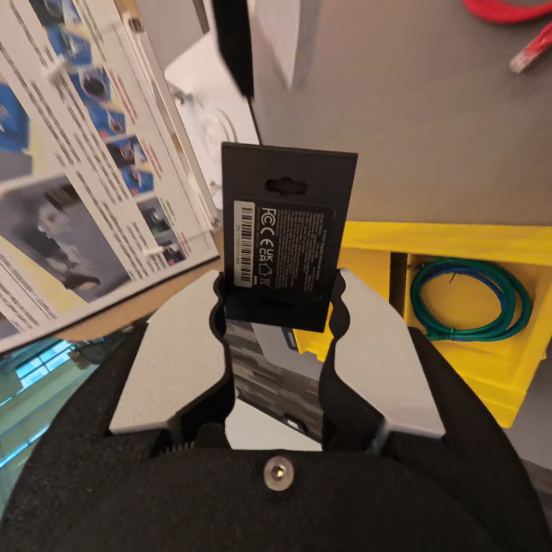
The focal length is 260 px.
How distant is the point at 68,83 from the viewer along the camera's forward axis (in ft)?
0.84

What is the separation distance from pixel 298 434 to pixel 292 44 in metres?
3.26

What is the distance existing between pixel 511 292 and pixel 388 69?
0.26 meters

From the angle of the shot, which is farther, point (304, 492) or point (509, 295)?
point (509, 295)

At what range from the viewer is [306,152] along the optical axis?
10.1cm

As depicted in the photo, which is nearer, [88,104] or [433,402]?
[433,402]

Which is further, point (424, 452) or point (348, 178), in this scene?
point (348, 178)

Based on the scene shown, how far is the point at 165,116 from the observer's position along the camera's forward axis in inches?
11.60

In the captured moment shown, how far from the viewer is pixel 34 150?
25.6cm

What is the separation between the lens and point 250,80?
0.13 metres

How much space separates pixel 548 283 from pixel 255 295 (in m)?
0.30

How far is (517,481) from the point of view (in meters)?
0.05

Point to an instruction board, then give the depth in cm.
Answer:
(53,179), 26.7 cm

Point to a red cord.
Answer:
(528, 13)

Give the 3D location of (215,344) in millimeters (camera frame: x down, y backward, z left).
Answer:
(22, -82, 19)

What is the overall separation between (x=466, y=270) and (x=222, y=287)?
1.018 feet

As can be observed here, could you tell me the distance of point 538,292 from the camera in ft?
0.87

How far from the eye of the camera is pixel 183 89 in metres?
0.44

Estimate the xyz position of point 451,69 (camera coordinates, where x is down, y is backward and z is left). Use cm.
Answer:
(-18.7, -24.7, -16.1)

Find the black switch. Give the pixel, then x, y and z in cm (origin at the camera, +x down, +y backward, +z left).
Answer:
[284,233], at (-1.7, -11.4, -0.4)

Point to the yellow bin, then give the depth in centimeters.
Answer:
(460, 240), 25.4 centimeters
